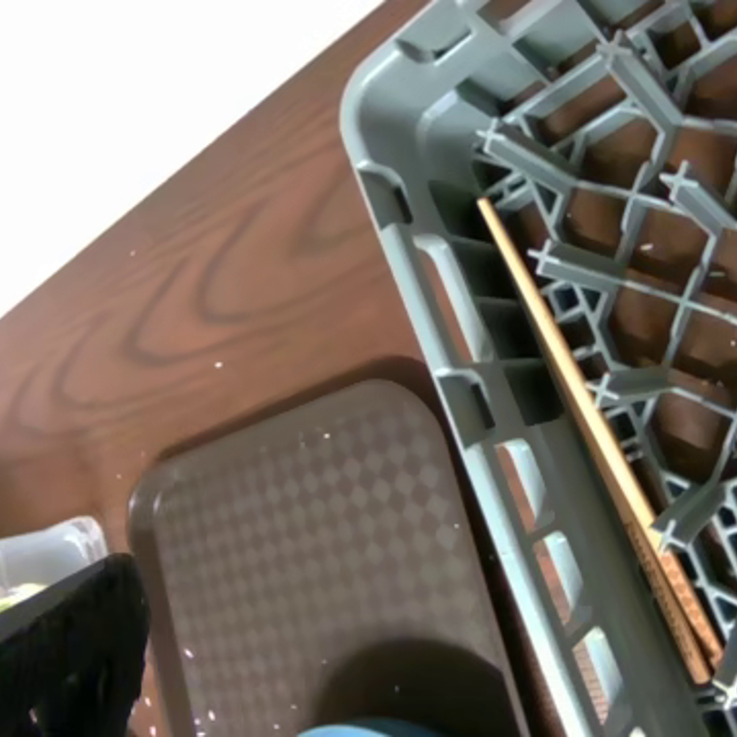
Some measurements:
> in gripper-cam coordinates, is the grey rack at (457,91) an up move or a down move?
up
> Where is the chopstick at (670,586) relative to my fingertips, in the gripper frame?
right: 91 mm, then down: 139 mm, then forward: 154 mm
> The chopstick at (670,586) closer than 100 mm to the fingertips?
nope
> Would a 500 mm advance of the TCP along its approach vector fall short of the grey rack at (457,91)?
nope
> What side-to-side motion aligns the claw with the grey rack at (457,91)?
left: 4 mm
